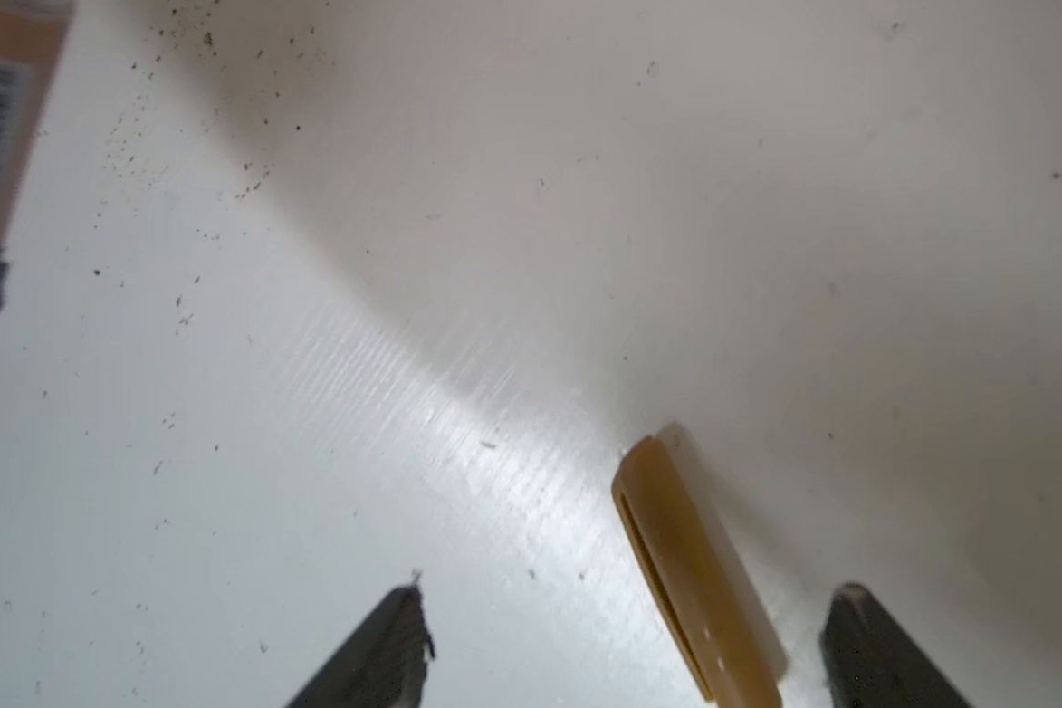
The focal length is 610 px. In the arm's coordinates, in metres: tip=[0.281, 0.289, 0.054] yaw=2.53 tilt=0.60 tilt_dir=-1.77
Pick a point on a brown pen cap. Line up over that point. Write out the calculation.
Brown pen cap: at (660, 515)
Where the gripper would land: (668, 543)
Offset right in the picture: about -0.002 m
Offset up in the picture: about 0.005 m
Picture right, in the arm's axes = (cos(yaw), sin(yaw)) = (cos(2.53), sin(2.53)) = (-0.819, 0.574)
Picture up, in the arm's axes = (-sin(yaw), cos(yaw)) = (-0.574, -0.819)
Move = offset right * picture right + offset up * picture up = -0.002 * (-0.819, 0.574) + 0.005 * (-0.574, -0.819) = (-0.001, -0.005) m
New position = tip + move = (0.281, 0.289) + (-0.001, -0.005) = (0.280, 0.284) m
Length of the move = sqrt((-0.001)^2 + (-0.005)^2) = 0.005 m
Lined up already (within 0.02 m)? 0.005 < 0.02, so yes
